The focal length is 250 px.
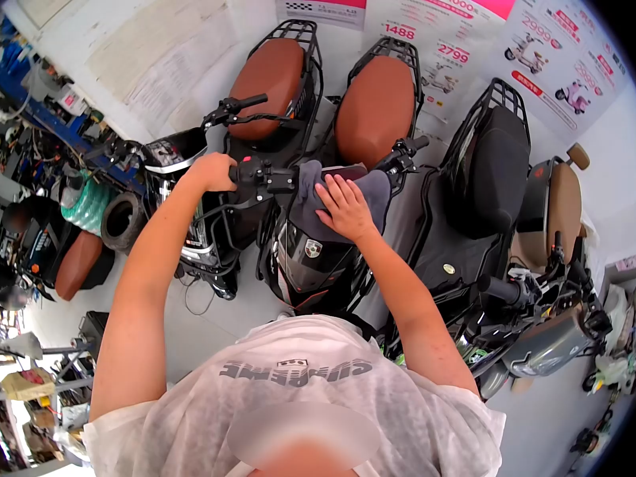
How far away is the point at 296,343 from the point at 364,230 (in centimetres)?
30.3

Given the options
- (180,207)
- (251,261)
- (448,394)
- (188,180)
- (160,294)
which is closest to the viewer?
(448,394)

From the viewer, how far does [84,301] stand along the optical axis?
1.244 meters

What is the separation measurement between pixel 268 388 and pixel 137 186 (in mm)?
1450

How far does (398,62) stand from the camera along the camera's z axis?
1.026m

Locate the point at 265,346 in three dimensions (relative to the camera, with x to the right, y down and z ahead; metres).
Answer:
(-0.080, 0.170, 0.352)

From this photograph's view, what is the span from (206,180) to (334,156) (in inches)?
41.15

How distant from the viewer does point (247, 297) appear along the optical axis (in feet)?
5.067

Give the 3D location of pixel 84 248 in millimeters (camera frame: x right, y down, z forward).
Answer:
(-1750, 68, 1208)

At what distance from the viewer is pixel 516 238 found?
1.225m

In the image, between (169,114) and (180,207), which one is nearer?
(180,207)

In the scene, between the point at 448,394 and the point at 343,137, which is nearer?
the point at 448,394

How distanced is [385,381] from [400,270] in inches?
9.76

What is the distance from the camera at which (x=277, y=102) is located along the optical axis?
1086 millimetres

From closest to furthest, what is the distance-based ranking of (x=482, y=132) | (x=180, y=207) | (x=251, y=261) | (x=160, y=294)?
(x=160, y=294) < (x=180, y=207) < (x=482, y=132) < (x=251, y=261)

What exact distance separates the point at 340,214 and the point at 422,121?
1.710 m

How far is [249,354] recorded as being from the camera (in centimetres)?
32.2

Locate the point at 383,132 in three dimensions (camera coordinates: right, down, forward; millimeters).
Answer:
(293, -458, 966)

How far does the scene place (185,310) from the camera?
1.527 m

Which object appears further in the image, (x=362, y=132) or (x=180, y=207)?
(x=362, y=132)

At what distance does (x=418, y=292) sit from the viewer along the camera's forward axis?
0.409 metres

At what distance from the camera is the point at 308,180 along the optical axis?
51.0 cm

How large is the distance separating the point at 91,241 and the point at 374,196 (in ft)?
6.383
